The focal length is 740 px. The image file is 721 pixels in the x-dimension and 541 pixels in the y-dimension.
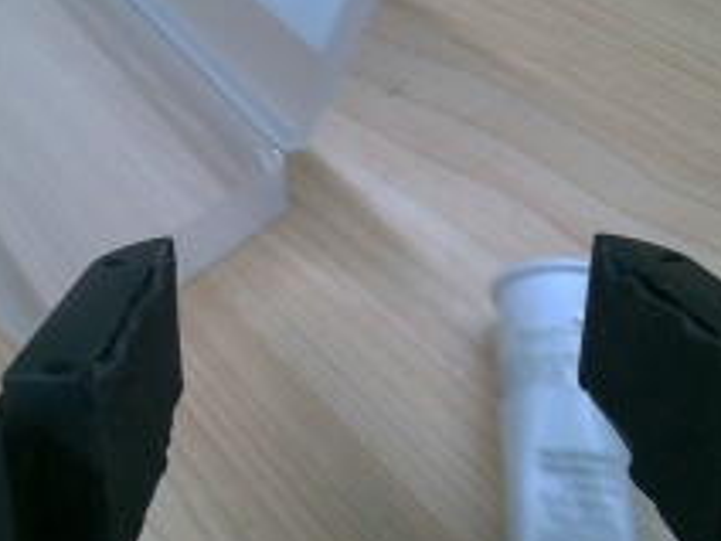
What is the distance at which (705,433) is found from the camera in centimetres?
7.6

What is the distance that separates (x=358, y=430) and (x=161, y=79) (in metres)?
0.117

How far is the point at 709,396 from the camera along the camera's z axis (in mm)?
75

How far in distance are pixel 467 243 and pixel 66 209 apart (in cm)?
10.2

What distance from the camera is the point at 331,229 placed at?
0.181 meters

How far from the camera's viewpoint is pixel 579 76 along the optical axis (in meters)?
0.202

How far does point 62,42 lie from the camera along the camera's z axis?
0.715 ft

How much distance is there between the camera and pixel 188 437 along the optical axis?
15.6 centimetres

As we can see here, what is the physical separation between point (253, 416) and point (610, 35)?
144mm

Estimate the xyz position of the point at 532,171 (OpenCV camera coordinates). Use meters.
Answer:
(0.043, -0.025, 0.187)

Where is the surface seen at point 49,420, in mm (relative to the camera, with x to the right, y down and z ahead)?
(-28, 13, 65)

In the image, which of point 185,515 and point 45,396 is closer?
point 45,396

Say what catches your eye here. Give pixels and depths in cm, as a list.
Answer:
- white tube (569,505): 12.6 cm

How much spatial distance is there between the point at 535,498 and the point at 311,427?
0.163ft

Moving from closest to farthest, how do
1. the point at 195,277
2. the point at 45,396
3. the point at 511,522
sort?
the point at 45,396 → the point at 511,522 → the point at 195,277

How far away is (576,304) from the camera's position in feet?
0.459

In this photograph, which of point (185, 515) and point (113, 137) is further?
point (113, 137)

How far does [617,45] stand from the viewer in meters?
0.207
